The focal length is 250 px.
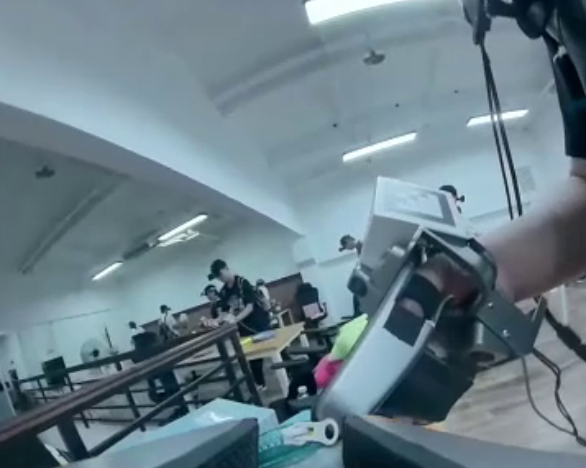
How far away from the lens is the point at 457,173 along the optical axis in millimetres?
4573

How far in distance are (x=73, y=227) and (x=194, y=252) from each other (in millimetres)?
2501

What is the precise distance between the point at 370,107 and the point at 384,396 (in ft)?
14.150

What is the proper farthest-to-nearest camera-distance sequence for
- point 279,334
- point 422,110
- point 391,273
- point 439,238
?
point 422,110 > point 279,334 > point 391,273 > point 439,238

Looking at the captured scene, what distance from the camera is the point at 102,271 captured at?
5.101 meters

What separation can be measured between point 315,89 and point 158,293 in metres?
5.066

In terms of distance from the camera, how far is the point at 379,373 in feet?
0.327

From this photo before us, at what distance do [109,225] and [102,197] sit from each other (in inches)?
44.05

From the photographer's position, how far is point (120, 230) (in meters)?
4.550

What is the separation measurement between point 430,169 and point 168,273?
601.1cm

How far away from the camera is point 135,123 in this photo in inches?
55.62

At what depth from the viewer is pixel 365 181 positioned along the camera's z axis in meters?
4.905

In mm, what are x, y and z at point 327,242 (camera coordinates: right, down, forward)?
(689, 154, 4973)

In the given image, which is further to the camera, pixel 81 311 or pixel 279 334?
pixel 81 311

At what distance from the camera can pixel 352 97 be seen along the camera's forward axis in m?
3.413

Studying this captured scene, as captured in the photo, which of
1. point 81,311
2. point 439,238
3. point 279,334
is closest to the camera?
point 439,238

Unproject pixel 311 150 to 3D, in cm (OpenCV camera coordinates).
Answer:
(29.9, -142.5, 425.8)

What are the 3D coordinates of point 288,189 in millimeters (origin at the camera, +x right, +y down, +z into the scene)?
(-98, -892, 5067)

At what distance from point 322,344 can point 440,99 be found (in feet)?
14.358

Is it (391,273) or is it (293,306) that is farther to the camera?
(293,306)

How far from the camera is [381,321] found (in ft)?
0.384

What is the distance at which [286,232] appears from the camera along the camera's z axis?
444.1 cm
